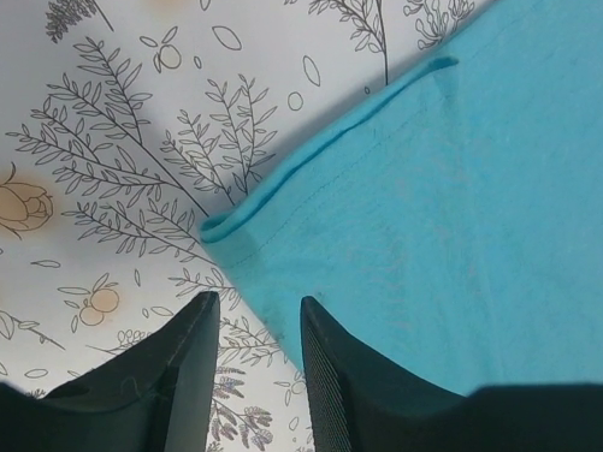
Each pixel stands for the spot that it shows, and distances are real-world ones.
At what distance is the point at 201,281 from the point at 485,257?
0.146 meters

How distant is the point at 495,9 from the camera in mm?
185

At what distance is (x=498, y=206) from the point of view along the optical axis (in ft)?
0.763

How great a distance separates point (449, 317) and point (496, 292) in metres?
0.031

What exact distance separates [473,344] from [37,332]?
0.736 ft

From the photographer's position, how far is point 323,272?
0.655 feet

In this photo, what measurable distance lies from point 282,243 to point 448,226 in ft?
0.275

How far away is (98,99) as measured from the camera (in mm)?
137

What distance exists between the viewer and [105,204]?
0.150 metres

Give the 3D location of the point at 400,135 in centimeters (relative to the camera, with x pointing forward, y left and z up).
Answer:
(18.7, -3.8, 3.5)

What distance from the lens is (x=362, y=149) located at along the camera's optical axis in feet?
0.595

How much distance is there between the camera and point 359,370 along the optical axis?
0.279 feet

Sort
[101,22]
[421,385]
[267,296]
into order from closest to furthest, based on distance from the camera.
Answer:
[421,385] → [101,22] → [267,296]

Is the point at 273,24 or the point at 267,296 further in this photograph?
the point at 267,296

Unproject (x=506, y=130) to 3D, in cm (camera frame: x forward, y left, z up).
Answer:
(21.4, -8.8, 4.1)

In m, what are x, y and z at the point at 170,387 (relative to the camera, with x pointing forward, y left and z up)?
(0.076, 0.022, -0.027)

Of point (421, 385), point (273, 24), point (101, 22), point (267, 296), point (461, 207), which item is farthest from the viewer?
point (461, 207)

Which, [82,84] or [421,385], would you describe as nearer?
[421,385]

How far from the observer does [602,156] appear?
0.252 metres

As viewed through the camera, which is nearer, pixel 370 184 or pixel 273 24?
pixel 273 24

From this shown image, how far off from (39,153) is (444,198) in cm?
16.2

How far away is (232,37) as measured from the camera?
14.8cm

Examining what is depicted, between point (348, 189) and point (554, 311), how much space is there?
0.186 m
